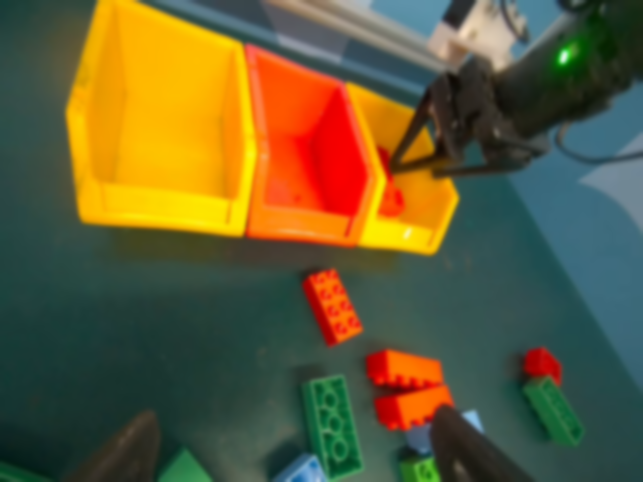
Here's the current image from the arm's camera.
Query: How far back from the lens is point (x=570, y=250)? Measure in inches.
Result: The estimated depth of point (x=570, y=250) from the camera is 23.7 in.
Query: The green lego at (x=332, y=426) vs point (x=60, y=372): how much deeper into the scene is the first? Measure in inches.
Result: The additional distance from the camera to the green lego at (x=332, y=426), beyond point (x=60, y=372), is 2.2 in.
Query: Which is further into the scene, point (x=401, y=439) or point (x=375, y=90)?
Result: Of point (x=401, y=439) and point (x=375, y=90), the one farther from the camera is point (x=375, y=90).
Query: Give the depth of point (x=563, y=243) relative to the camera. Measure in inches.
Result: Point (x=563, y=243) has a depth from the camera of 24.0 in.
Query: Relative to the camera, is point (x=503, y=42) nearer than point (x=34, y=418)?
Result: no
